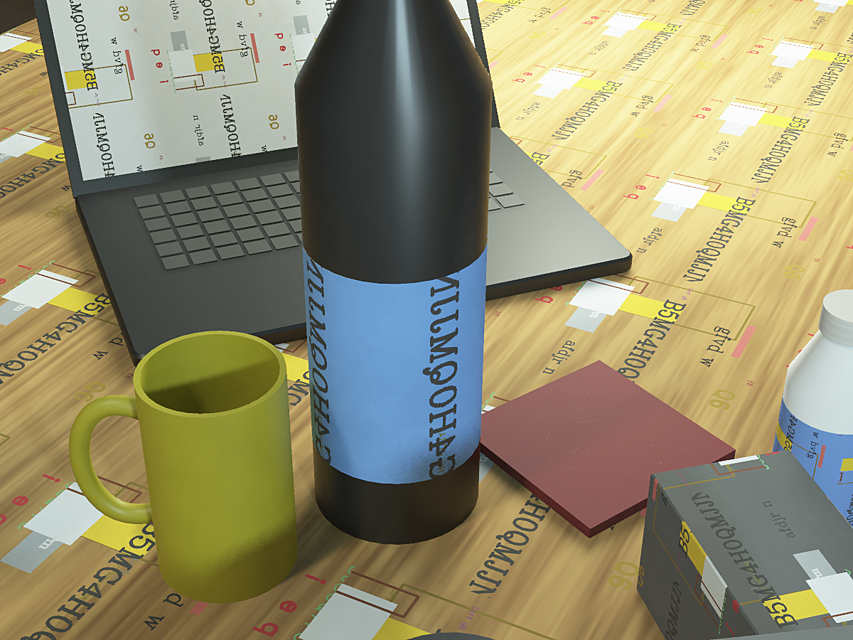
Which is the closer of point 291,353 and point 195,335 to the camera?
point 195,335

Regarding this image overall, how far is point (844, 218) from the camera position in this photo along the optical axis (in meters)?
0.977

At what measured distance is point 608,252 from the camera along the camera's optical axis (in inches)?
35.77

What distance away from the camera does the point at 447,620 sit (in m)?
0.633

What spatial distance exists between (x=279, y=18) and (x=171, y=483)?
51.8cm

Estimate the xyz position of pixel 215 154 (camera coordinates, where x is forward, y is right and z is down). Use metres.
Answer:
(1.007, -0.160, -0.125)

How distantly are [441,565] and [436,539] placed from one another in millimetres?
20

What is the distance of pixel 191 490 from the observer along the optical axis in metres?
0.605

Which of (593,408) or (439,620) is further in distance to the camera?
(593,408)

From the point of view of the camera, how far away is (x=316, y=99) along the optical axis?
0.565 meters

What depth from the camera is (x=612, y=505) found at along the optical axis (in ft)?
2.277

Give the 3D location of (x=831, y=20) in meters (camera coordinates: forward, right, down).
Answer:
(1.329, 0.405, -0.299)

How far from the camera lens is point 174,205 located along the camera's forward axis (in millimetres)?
960

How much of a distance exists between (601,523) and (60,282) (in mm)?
417

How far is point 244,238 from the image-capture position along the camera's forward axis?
0.920 meters

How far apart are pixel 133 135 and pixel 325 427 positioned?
41.7cm
